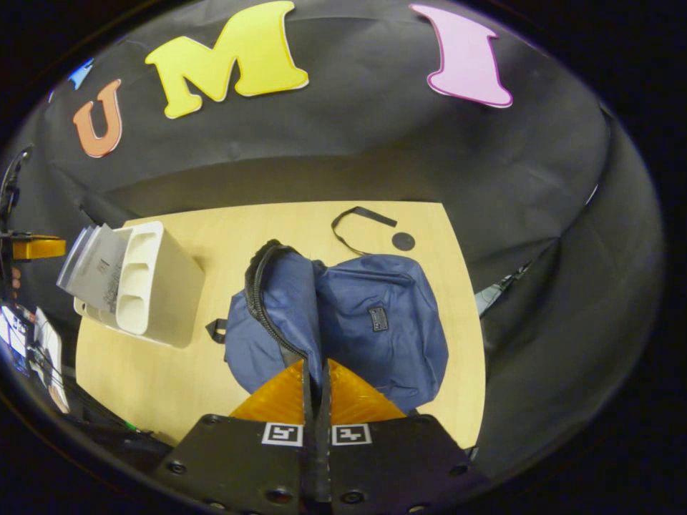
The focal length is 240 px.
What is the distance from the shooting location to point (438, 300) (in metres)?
0.434

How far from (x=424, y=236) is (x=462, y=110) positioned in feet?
1.124

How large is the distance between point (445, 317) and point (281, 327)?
370 mm

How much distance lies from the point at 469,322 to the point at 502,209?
0.379 metres

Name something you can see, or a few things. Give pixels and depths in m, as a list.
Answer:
- schoolbag (376, 321): 0.379 m

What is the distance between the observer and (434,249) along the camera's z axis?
50.6 cm

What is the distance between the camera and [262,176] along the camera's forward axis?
497mm

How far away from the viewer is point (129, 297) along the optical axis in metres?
0.268

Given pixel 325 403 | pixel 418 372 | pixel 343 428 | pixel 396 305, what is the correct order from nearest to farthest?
pixel 343 428 < pixel 325 403 < pixel 418 372 < pixel 396 305

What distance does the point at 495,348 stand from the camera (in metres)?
0.798

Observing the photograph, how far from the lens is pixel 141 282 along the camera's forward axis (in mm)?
284

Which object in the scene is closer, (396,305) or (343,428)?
(343,428)

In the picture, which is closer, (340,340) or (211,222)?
(340,340)

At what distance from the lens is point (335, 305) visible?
0.394 meters

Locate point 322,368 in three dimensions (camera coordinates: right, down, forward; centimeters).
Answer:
(-1.1, 7.6, 12.5)

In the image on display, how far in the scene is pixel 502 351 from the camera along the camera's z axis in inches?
29.32

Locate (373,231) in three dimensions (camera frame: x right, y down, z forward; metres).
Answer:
(0.072, -0.069, 0.538)

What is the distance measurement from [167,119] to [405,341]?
728mm
